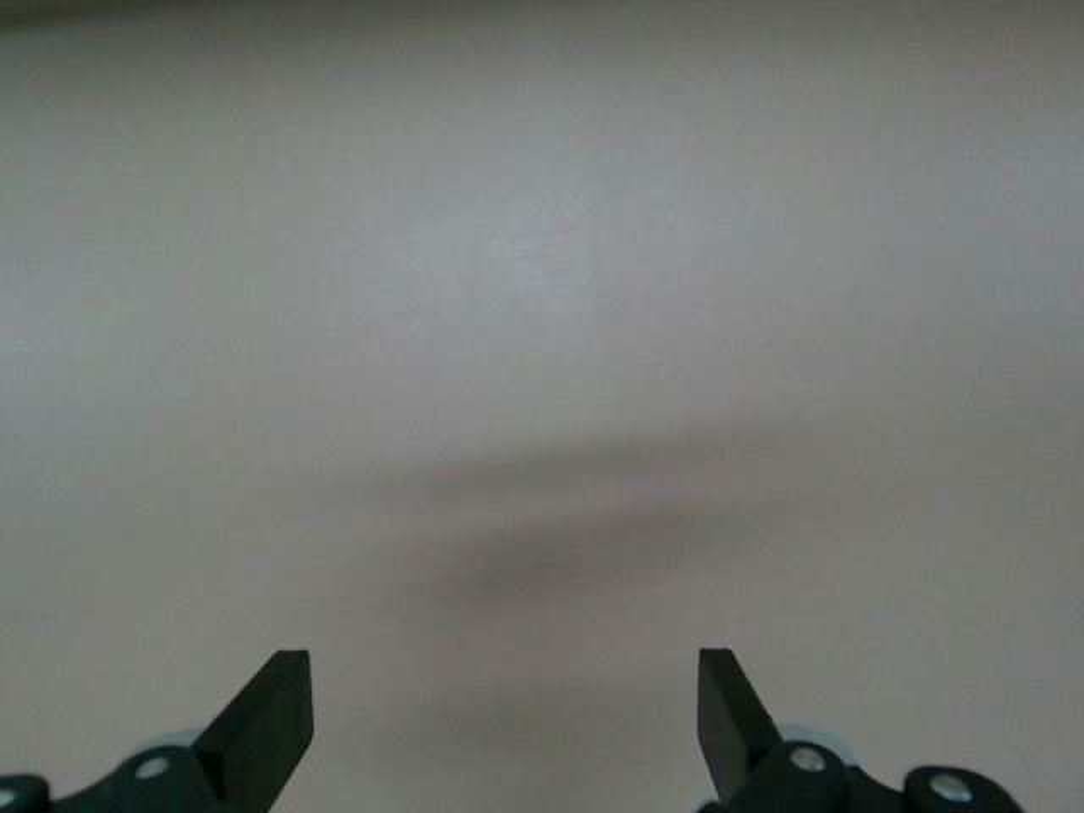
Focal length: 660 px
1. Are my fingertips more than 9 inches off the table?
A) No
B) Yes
B
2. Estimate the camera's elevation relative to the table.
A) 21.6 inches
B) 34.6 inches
A
